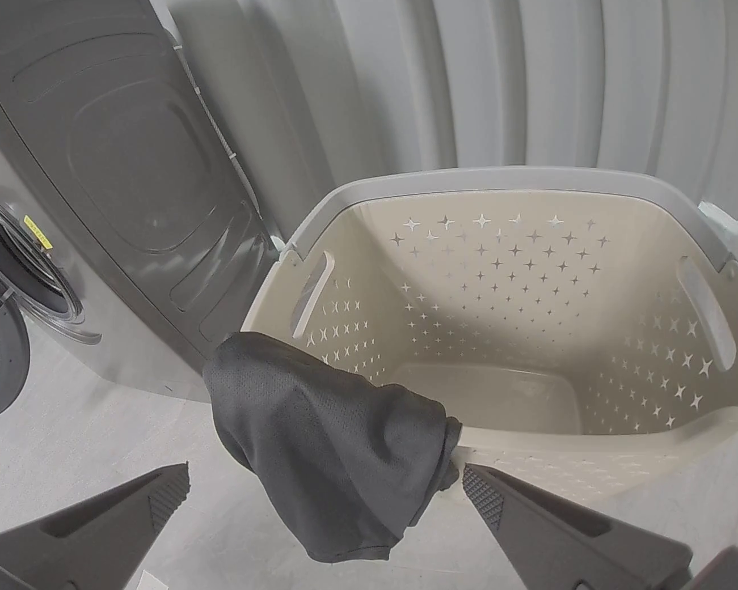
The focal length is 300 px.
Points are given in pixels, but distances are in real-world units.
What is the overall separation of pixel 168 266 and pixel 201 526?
47.1 cm

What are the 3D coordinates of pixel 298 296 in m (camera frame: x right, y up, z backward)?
(-0.066, -0.001, -0.273)

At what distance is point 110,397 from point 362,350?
0.834m

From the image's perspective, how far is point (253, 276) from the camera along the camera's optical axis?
0.619 m

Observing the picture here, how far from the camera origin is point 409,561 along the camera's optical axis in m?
0.319

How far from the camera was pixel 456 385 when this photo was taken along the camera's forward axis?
0.502m

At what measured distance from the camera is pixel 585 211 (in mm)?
281

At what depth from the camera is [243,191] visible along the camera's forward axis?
60.1 cm

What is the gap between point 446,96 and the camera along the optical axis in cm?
62.6

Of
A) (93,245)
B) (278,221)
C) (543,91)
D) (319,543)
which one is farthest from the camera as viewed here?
(278,221)

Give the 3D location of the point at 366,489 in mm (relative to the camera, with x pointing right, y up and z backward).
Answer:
(2, -122, -162)

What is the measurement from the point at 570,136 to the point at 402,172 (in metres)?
0.433

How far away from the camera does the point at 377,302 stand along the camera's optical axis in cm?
42.8

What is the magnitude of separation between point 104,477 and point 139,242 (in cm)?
63.0

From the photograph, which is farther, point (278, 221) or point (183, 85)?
point (278, 221)

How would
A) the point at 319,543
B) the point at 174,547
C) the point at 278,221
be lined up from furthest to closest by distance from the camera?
1. the point at 278,221
2. the point at 174,547
3. the point at 319,543

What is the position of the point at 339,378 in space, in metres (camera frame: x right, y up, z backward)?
(-0.016, -0.048, -0.164)

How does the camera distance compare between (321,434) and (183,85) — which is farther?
(183,85)

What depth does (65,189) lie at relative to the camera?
230 mm

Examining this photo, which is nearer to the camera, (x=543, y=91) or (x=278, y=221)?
(x=543, y=91)

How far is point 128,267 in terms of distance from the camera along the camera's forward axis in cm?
32.2

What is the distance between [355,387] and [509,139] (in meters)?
0.720

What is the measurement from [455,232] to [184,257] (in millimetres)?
411
